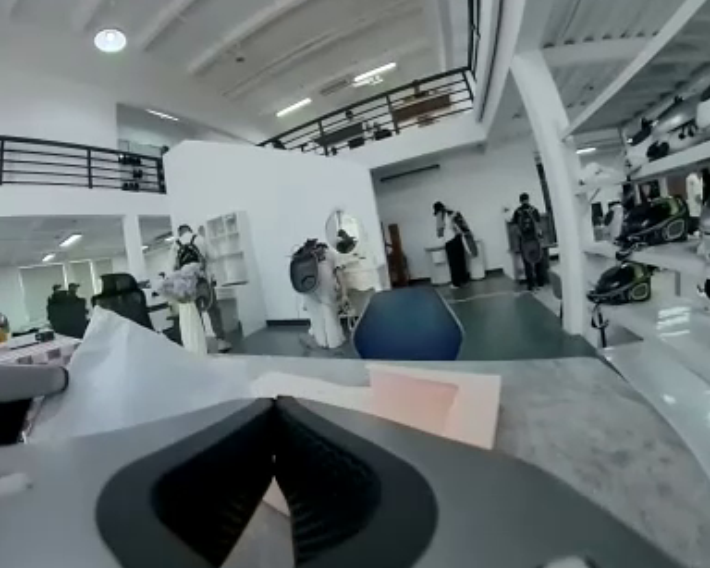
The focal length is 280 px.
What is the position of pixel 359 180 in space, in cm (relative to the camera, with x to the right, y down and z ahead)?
(9.3, -132.2, 350.3)

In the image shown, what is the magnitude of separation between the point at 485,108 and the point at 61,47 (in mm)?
7678

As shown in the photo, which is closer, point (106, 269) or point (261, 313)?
point (261, 313)

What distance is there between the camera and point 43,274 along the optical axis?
463.1cm

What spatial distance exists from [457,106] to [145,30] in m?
6.40

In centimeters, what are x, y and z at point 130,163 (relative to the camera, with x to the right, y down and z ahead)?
(-433.4, -241.4, 406.0)

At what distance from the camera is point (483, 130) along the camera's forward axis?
409.8 centimetres

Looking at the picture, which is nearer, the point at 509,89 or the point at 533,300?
the point at 509,89

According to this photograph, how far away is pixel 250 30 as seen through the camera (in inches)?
171.02

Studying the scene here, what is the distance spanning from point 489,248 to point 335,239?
10.288 feet

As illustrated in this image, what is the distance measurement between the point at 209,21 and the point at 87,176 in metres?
4.12

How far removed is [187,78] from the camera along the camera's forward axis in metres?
5.15

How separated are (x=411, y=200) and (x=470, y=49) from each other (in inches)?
109.78

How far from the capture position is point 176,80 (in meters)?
4.85

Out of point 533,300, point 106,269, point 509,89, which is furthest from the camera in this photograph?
point 106,269

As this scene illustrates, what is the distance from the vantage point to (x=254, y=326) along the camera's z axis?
404.0cm

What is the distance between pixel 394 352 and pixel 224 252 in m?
3.75

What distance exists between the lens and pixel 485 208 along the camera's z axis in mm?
5058

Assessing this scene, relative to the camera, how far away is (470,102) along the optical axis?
433.7cm

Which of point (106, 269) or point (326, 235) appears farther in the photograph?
point (106, 269)

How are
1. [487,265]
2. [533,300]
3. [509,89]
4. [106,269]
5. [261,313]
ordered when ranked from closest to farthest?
1. [509,89]
2. [533,300]
3. [261,313]
4. [487,265]
5. [106,269]

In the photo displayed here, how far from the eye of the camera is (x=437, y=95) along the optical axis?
14.418 feet

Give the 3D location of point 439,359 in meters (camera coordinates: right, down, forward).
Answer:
(0.346, 0.305, 1.151)
